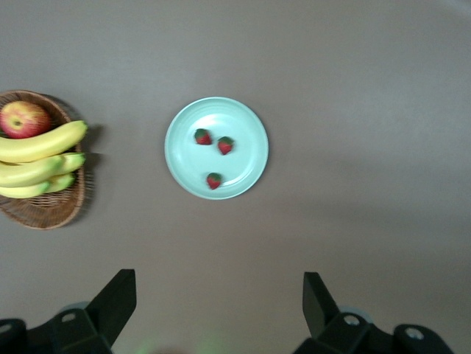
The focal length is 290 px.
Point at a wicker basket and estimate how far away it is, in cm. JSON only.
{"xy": [46, 212], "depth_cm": 60.2}
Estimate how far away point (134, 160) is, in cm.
58.8
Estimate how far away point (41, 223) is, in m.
0.594
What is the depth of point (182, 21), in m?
0.529
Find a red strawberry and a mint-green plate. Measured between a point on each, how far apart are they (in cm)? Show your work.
Red strawberry: pixel (224, 143), depth ≈ 55.1 cm
Mint-green plate: pixel (223, 116), depth ≈ 55.8 cm
Gap across the image ≈ 5.4 cm
Depth gap = 55.8 − 55.1 = 0.7 cm
Straight-line distance = √(gap across the image² + depth gap²) = √(5.4² + 0.7²) = 5.4 cm
